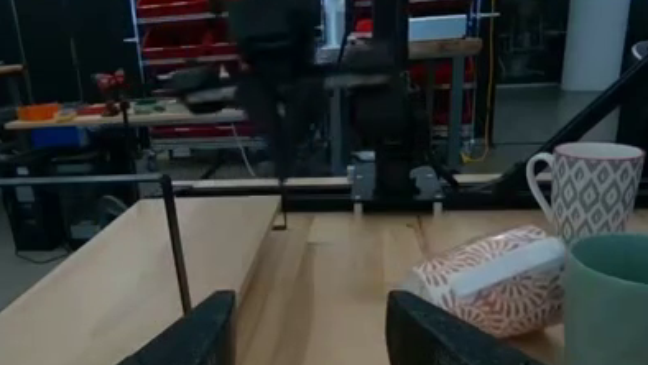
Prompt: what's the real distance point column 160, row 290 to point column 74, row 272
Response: 10.8 cm

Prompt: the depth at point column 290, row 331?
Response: 46.2 cm

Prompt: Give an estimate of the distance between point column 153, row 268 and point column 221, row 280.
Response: 7.7 cm

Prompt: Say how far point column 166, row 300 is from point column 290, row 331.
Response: 11.2 cm

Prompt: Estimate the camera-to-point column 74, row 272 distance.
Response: 48.8 cm

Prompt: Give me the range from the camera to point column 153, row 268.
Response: 48.8 cm

